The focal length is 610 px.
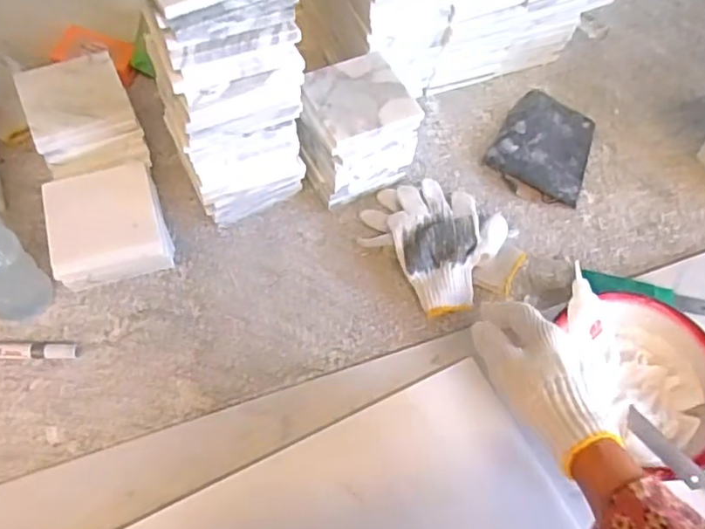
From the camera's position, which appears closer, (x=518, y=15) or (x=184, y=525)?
(x=184, y=525)

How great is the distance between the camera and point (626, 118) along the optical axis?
0.81 meters

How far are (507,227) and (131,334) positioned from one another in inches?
16.43

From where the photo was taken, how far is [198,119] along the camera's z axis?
0.49 m

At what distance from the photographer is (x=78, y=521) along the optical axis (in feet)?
1.76

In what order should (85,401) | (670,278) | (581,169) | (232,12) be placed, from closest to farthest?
(232,12) → (85,401) → (670,278) → (581,169)

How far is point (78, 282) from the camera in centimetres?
58.3

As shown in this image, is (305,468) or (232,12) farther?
(305,468)

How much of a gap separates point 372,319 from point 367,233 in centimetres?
10.5

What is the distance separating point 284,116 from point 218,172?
0.09m

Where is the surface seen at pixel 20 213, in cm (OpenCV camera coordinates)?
(-37.5, -5.8, 68.7)

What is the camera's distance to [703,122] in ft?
2.66

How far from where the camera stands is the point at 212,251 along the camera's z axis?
0.67 meters

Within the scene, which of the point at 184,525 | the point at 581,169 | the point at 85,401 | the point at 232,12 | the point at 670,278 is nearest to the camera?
the point at 232,12

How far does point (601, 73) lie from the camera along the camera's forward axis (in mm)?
856

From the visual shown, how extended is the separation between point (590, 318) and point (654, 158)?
1.034 ft

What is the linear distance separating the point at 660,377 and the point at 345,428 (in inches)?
12.29

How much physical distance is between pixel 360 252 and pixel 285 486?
0.27 meters

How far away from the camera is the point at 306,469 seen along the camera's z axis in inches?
20.23

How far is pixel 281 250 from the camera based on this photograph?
675 mm

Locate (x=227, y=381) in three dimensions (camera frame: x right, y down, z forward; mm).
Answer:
(-122, 114, 593)

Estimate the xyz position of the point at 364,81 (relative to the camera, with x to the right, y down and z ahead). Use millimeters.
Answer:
(12, -194, 649)
